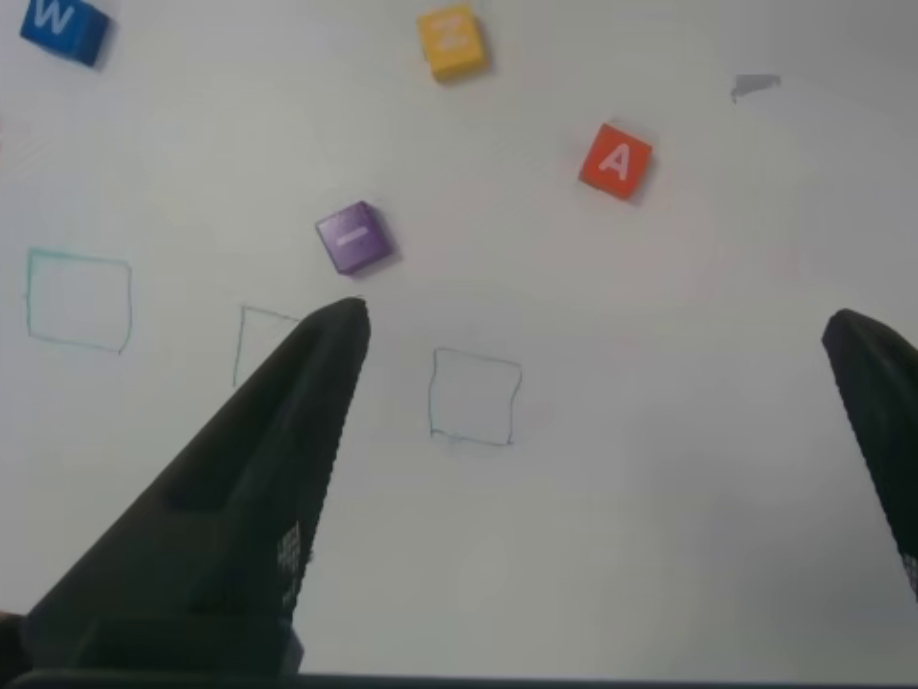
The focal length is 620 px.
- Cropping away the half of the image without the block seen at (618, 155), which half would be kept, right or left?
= right
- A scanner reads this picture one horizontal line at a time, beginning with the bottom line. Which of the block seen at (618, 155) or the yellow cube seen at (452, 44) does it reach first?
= the block
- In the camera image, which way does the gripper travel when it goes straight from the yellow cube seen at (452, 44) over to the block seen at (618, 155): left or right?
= right
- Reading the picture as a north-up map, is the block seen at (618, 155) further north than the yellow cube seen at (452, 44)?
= no
